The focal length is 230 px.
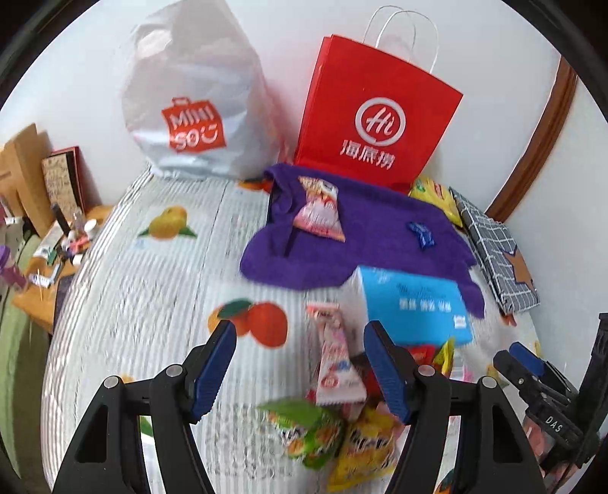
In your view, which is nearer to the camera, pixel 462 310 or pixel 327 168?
pixel 462 310

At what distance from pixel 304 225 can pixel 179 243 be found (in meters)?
0.165

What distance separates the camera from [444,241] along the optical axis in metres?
0.368

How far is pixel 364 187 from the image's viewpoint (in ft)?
1.284

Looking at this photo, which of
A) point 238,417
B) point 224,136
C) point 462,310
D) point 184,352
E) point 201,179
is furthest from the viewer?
point 201,179

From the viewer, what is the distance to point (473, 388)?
62 millimetres

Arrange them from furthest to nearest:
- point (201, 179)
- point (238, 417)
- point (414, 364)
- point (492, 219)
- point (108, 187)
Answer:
point (492, 219), point (108, 187), point (201, 179), point (238, 417), point (414, 364)

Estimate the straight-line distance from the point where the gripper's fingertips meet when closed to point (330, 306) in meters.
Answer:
0.136

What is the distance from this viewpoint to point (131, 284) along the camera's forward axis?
21.8 centimetres

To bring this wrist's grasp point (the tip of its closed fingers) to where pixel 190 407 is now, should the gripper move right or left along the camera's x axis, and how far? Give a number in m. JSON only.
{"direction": "left", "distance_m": 0.035}

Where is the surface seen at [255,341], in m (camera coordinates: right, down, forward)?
(-0.045, 0.077, 0.221)

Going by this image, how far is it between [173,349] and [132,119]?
338mm

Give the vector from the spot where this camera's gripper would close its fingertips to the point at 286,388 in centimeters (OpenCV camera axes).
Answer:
(-1.3, 8.2, 6.8)

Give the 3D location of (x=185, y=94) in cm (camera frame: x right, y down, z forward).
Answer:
(-14.7, -21.8, 21.4)

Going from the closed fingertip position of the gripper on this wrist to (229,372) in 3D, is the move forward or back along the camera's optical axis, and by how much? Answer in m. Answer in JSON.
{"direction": "forward", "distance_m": 0.065}

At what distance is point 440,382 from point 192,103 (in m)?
0.358

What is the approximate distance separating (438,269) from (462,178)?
371 millimetres

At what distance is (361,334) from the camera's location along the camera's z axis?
204 mm

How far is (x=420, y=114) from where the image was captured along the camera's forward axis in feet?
0.916

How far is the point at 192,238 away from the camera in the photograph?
27.7 centimetres

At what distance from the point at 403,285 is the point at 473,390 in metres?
0.173

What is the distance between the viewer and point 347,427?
0.168 metres

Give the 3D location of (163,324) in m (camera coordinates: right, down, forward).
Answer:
(-0.140, 0.062, 0.205)

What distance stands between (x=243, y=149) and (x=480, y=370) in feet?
1.611

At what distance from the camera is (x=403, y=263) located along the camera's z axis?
13.11 inches

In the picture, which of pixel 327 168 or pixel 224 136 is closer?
pixel 224 136
